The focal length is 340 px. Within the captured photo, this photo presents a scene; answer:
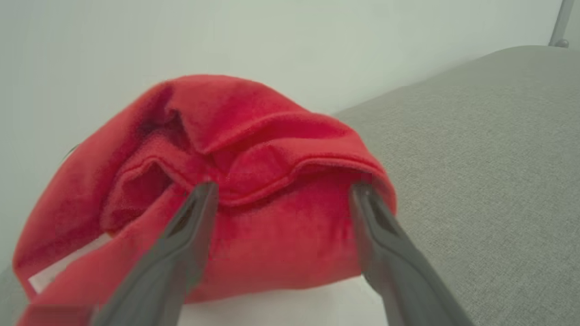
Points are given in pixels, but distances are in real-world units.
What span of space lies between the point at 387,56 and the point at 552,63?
0.230 m

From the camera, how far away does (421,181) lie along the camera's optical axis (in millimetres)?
282

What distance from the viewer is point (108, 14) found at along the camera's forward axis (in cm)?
33.1

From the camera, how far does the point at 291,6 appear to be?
429 mm

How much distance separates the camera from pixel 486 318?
0.590 feet

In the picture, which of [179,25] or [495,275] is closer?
[495,275]

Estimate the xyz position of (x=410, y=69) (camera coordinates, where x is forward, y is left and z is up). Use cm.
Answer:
(59.6, -21.5, 16.7)

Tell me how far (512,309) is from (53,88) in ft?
1.388

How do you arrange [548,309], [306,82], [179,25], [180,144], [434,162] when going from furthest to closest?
[306,82], [179,25], [434,162], [548,309], [180,144]

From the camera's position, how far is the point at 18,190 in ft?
1.157

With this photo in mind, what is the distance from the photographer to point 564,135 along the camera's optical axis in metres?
0.308

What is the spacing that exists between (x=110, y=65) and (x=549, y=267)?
16.42 inches

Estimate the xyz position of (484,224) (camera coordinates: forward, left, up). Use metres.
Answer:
(0.237, -0.143, -0.045)

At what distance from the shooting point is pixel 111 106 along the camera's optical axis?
36.9 centimetres

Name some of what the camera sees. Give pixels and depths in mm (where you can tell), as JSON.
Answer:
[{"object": "clothing", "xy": [269, 232]}, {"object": "seat", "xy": [541, 183], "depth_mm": 261}]

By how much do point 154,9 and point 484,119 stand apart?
36.6 cm

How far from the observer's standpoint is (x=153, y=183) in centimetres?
12.8

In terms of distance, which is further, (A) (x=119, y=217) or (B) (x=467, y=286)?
(B) (x=467, y=286)
